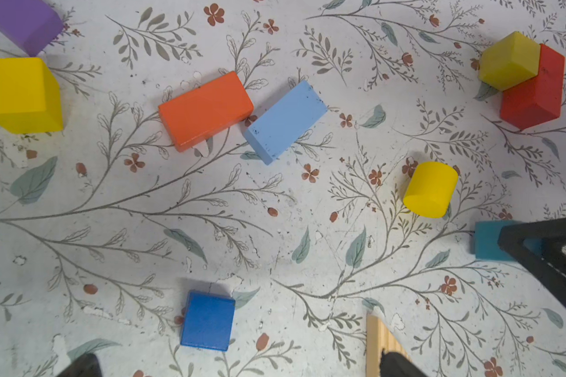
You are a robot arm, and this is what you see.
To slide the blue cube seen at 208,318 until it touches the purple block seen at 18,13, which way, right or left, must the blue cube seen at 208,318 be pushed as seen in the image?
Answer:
left
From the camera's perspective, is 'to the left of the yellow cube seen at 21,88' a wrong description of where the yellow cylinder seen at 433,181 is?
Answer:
yes
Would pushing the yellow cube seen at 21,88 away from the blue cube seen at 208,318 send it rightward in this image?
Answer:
no
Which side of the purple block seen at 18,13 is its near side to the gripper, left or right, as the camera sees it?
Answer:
right
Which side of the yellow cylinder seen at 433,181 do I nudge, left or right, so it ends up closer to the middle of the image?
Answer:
right
